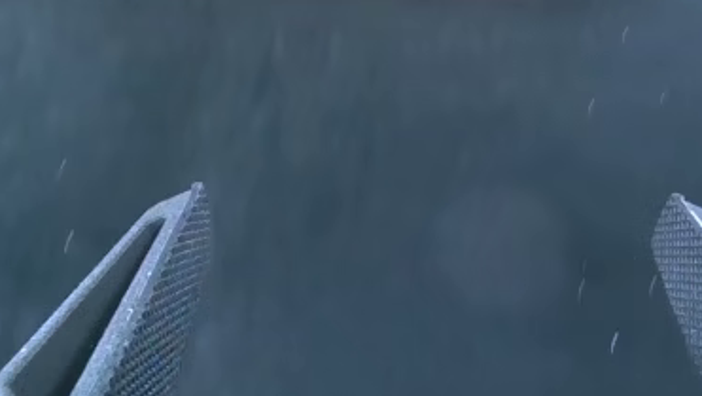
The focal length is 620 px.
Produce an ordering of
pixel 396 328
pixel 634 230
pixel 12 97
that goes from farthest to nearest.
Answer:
pixel 12 97 → pixel 634 230 → pixel 396 328

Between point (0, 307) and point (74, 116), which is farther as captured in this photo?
point (74, 116)

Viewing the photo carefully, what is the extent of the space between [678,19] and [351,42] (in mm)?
238

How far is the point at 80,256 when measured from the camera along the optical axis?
0.365 m

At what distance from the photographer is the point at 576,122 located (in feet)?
1.326

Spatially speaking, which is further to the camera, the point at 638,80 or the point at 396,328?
the point at 638,80

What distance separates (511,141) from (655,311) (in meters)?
0.138

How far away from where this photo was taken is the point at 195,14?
42.9 cm

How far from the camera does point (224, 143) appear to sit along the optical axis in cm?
39.4

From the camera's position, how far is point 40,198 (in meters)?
0.379

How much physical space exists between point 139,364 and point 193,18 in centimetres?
37.5

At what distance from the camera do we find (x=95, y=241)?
369 millimetres

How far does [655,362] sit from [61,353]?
0.347 metres

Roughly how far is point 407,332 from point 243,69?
0.662ft

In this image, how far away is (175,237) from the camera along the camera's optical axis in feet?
0.356

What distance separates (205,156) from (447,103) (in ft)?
0.522

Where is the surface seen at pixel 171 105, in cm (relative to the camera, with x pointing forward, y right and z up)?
(40.3, -11.3, 5.8)

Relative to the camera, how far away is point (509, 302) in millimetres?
358

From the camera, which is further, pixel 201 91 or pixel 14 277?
pixel 201 91

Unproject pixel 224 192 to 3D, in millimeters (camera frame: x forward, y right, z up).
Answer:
(382, -76, 3)

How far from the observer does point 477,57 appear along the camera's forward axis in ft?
1.384

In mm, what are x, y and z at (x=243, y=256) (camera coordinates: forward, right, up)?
(366, -63, -35)

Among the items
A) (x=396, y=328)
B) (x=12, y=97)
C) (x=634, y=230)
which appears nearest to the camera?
(x=396, y=328)
